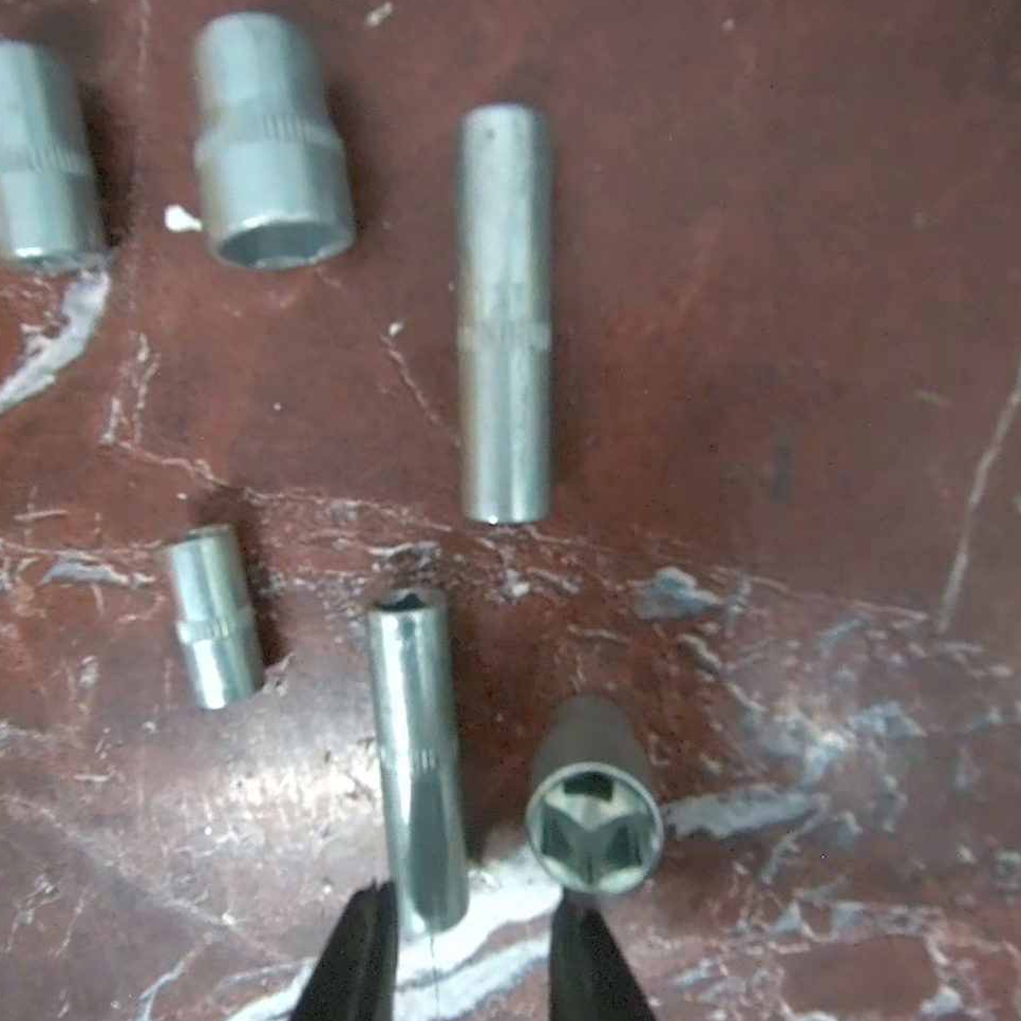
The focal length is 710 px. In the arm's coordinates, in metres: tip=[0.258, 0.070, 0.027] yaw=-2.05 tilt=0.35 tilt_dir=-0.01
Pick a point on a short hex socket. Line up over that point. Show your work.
Short hex socket: at (591, 812)
Going straight down, the gripper lands at: (490, 841)
Error right in the picture ≈ 0.015 m
Error up in the picture ≈ 0.016 m
Picture right, in the arm's axes = (cos(yaw), sin(yaw)) = (cos(-2.05), sin(-2.05)) = (-0.461, -0.887)
Picture up, in the arm's axes = (-sin(yaw), cos(yaw)) = (0.887, -0.461)
Move = error right · picture right + error up · picture up = 0.015 · (-0.461, -0.887) + 0.016 · (0.887, -0.461) = (0.007, -0.021) m
Target = tip + move = (0.258, 0.070) + (0.007, -0.021) = (0.265, 0.049) m
Distance to move = √(0.007² + (-0.021)²) = 0.022 m
Already lined up (within 0.02 m)? 0.022 ≥ 0.02, so no
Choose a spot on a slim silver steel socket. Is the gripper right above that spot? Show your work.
Slim silver steel socket: at (204, 562)
Going straight down, the gripper lands at: (490, 841)
Error right in the picture ≈ -0.040 m
Error up in the picture ≈ 0.043 m
Picture right, in the arm's axes = (cos(yaw), sin(yaw)) = (cos(-2.05), sin(-2.05)) = (-0.461, -0.887)
Picture up, in the arm's axes = (-sin(yaw), cos(yaw)) = (0.887, -0.461)
Move = error right · picture right + error up · picture up = -0.040 · (-0.461, -0.887) + 0.043 · (0.887, -0.461) = (0.057, 0.016) m
Target = tip + move = (0.258, 0.070) + (0.057, 0.016) = (0.315, 0.086) m
Distance to move = √(0.057² + 0.016²) = 0.059 m
Lined up (within 0.02 m)? 0.059 ≥ 0.02, so no
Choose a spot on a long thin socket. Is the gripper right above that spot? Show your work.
Long thin socket: at (507, 148)
Going straight down, the gripper lands at: (490, 841)
Error right in the picture ≈ 0.003 m
Error up in the picture ≈ 0.093 m
Picture right, in the arm's axes = (cos(yaw), sin(yaw)) = (cos(-2.05), sin(-2.05)) = (-0.461, -0.887)
Picture up, in the arm's axes = (-sin(yaw), cos(yaw)) = (0.887, -0.461)
Move = error right · picture right + error up · picture up = 0.003 · (-0.461, -0.887) + 0.093 · (0.887, -0.461) = (0.081, -0.046) m
Target = tip + move = (0.258, 0.070) + (0.081, -0.046) = (0.339, 0.024) m
Distance to move = √(0.081² + (-0.046)²) = 0.093 m
Lined up (within 0.02 m)? 0.093 ≥ 0.02, so no
